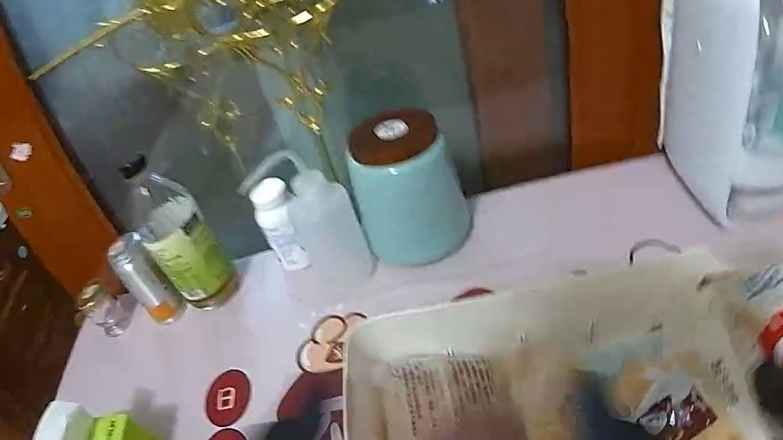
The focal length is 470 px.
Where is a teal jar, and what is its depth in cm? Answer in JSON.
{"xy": [412, 205], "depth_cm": 43.7}
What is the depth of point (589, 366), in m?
0.358
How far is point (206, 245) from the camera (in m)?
0.457
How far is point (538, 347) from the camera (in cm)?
36.5
